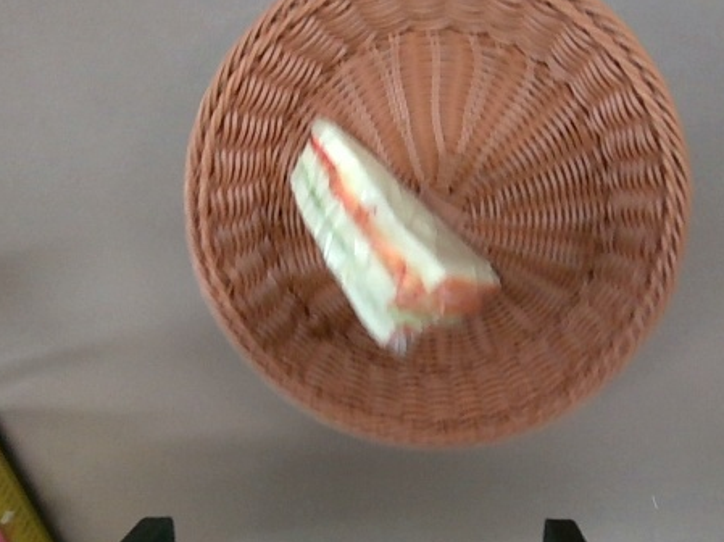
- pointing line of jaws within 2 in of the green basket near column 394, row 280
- There isn't a green basket in this view.
- Point to the basket.
- column 568, row 126
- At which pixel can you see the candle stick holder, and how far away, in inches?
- I'd need a view that shows the candle stick holder, and this one doesn't.
- Tell me the gap between the fingertips and the sandwich. Report lengths in inches. Round it. Tell me briefly.
- Straight-line range from the fingertips to the sandwich: 7 in.
